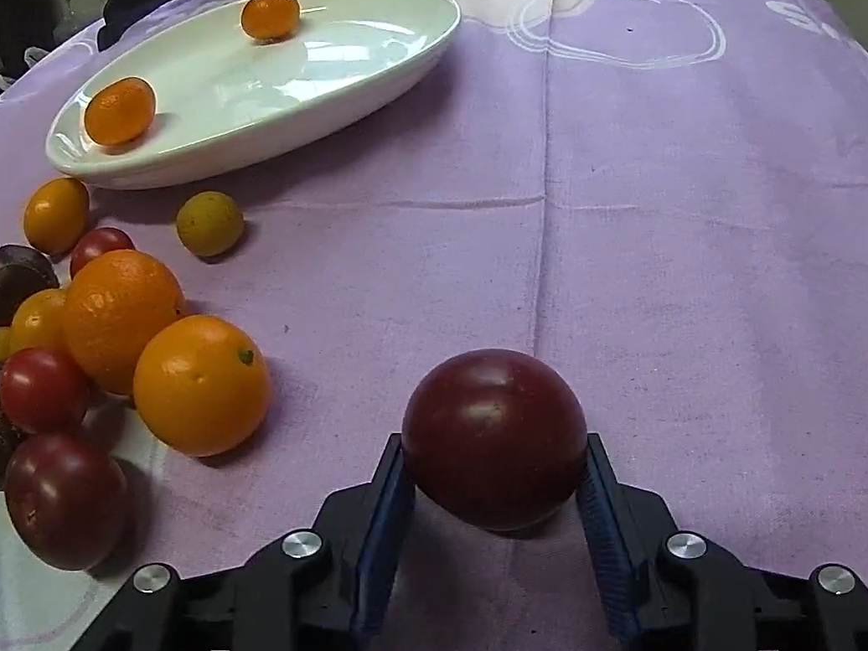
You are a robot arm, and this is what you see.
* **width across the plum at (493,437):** 4.0 cm
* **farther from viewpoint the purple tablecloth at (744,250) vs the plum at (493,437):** the purple tablecloth
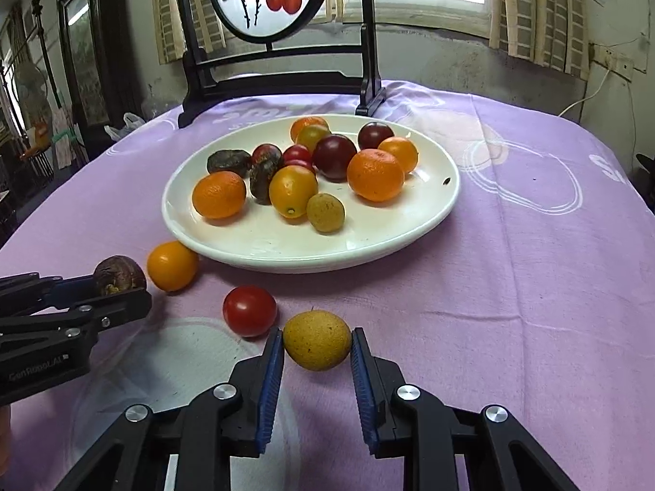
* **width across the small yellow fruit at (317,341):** 2.7 cm
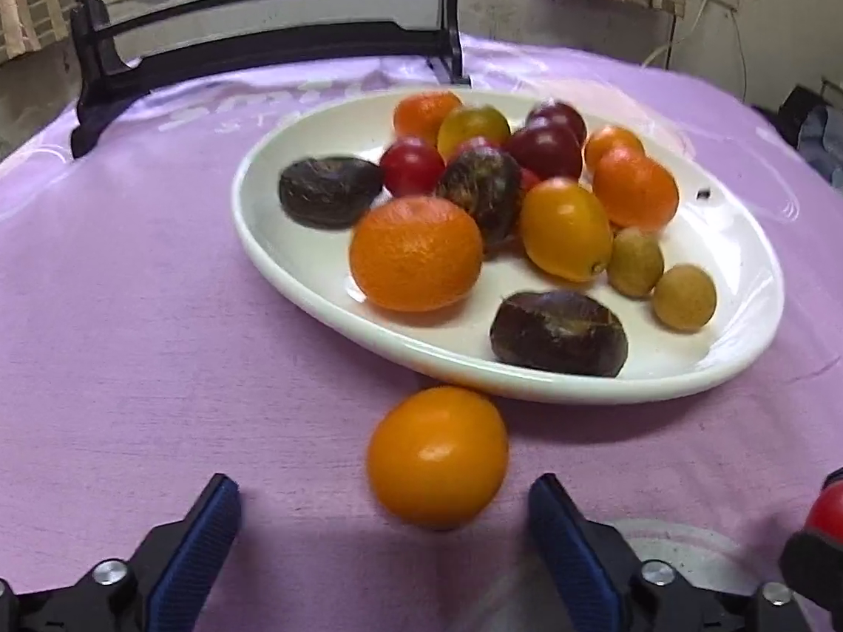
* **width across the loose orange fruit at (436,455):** 3.5 cm
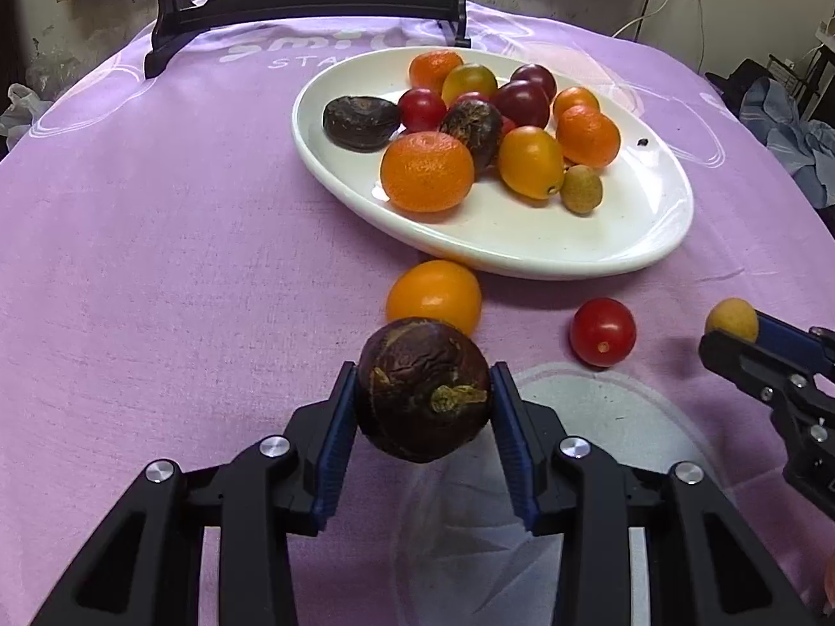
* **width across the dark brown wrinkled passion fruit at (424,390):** 3.7 cm
